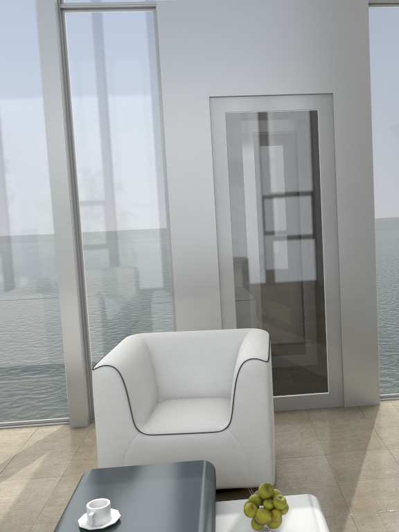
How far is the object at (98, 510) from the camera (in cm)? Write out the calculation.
Opposite edges: (98, 498), (98, 526)
True span ≈ 9.0 cm
Span in the image = 526 − 498 = 28 px
Focal length ≈ 610 px
Distance from the camera = focal length × true span / span in the image = 610 × 9.0 / 28 = 196.1 cm
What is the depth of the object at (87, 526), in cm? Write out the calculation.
Opposite edges: (78, 524), (120, 516)
True span ≈ 14.1 cm
Span in the image = √((120 − 78)² + (524 − 516)²) = 43 px
Distance from the camera = focal length × true span / span in the image = 610 × 14.1 / 43 = 200.0 cm
